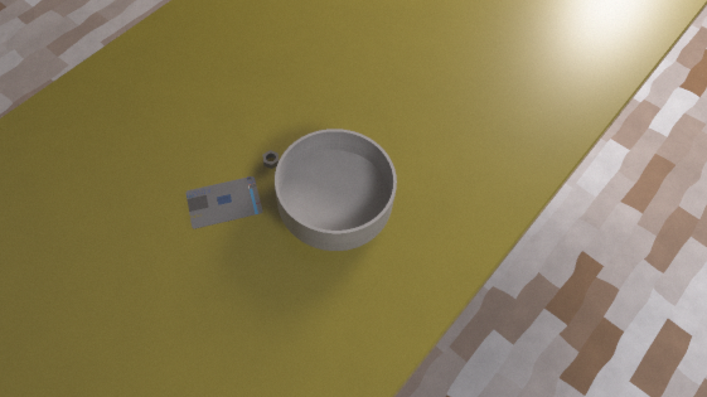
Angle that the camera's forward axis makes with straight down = 30 deg
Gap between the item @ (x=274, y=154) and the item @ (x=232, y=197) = 2cm
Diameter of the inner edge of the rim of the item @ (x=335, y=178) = 14cm
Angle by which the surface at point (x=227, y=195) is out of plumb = 90 deg
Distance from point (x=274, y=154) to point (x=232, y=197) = 8cm
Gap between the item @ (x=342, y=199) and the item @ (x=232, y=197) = 2cm
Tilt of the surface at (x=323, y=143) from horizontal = 89 deg
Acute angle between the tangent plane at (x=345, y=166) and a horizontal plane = 0 deg
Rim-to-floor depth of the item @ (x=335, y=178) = 4cm
